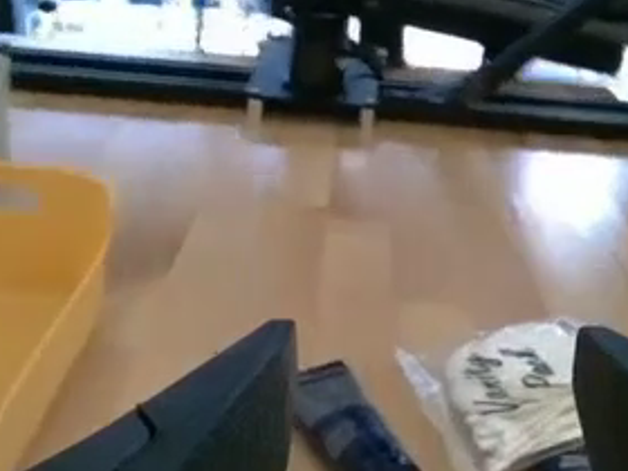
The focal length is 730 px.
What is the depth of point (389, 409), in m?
0.361
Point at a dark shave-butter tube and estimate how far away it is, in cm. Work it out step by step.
Pixel: (339, 420)
Edges: (327, 460), (382, 421)
Apparent size = √((382 − 327)² + (460 − 421)²) = 67 px
Physical size ≈ 2.9 cm
Distance = focal length × physical size / apparent size = 730 × 2.9 / 67 = 31.6 cm
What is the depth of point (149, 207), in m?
0.520
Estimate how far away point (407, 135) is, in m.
0.682
